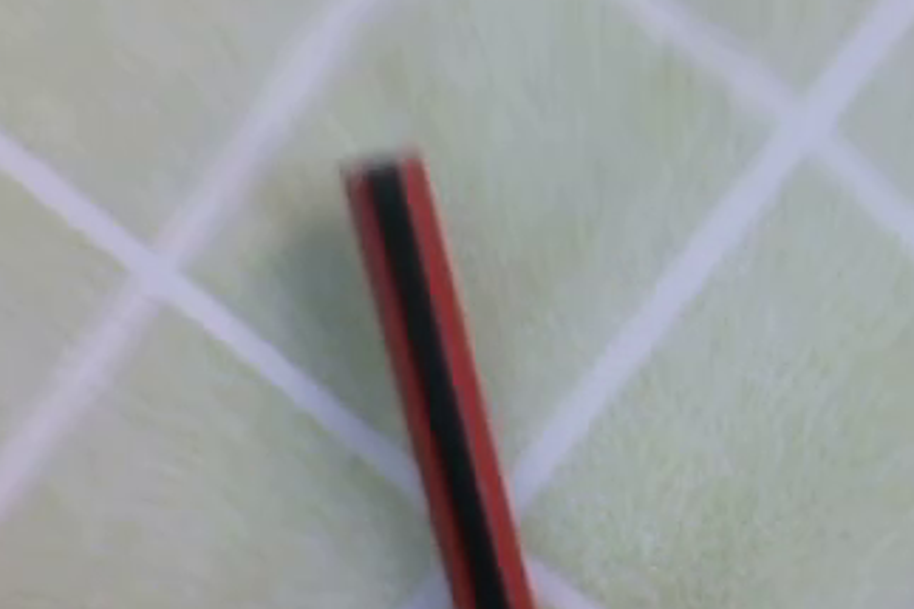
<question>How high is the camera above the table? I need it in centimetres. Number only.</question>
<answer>16.2</answer>
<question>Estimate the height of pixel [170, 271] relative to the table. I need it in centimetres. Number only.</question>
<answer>0.0</answer>
